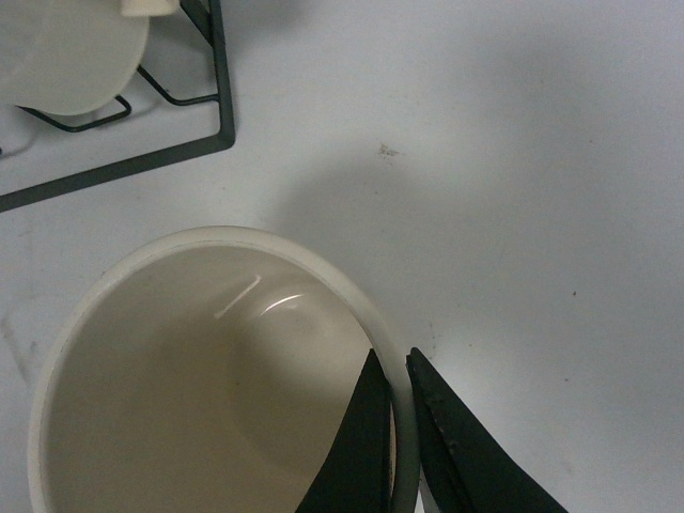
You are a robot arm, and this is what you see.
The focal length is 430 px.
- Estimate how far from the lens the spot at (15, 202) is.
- 24.3 centimeters, roughly.
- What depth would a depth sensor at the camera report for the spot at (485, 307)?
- It's about 17.8 centimeters away.
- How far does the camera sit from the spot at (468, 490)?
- Looks like 6.2 centimeters.
